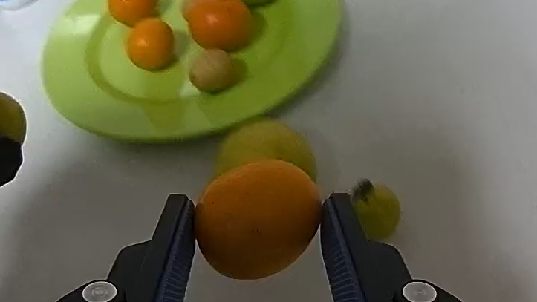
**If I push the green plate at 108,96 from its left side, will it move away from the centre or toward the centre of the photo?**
toward the centre

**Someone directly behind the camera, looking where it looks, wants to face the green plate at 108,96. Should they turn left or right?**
left

